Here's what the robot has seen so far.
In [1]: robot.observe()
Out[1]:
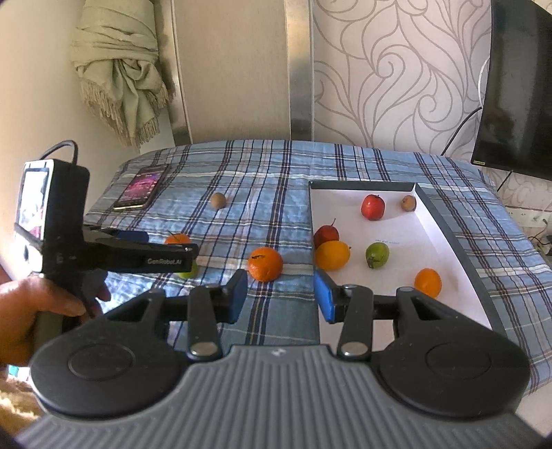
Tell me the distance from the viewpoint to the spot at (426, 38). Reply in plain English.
Along the camera's viewing axis, the spot at (426, 38) is 45.0 cm out.
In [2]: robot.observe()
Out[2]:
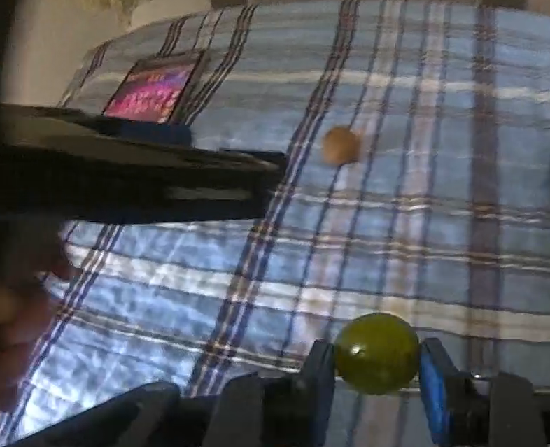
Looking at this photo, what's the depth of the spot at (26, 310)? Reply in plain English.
The distance from the camera to the spot at (26, 310) comes out to 17.5 cm.
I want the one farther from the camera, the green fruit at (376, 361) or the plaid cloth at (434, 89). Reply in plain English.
Comparing how far the green fruit at (376, 361) and the plaid cloth at (434, 89) are from the camera, the farther is the plaid cloth.
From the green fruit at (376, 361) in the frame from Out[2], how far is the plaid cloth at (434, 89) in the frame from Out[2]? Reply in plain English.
Straight-line distance, the green fruit at (376, 361) in the frame from Out[2] to the plaid cloth at (434, 89) in the frame from Out[2]: 30.8 cm.
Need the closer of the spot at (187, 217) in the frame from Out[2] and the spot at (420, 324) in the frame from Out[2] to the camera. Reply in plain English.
Out of the spot at (187, 217) in the frame from Out[2] and the spot at (420, 324) in the frame from Out[2], closest to the camera is the spot at (187, 217) in the frame from Out[2].
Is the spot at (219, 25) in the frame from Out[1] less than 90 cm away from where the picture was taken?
yes
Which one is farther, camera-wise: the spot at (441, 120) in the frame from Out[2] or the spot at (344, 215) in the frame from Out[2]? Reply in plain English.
Of the spot at (441, 120) in the frame from Out[2] and the spot at (344, 215) in the frame from Out[2], the camera is farther from the spot at (441, 120) in the frame from Out[2].
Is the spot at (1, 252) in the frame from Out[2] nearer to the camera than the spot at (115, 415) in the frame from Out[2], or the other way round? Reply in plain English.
Between the spot at (115, 415) in the frame from Out[2] and the spot at (1, 252) in the frame from Out[2], the one that comes first in depth is the spot at (115, 415) in the frame from Out[2].
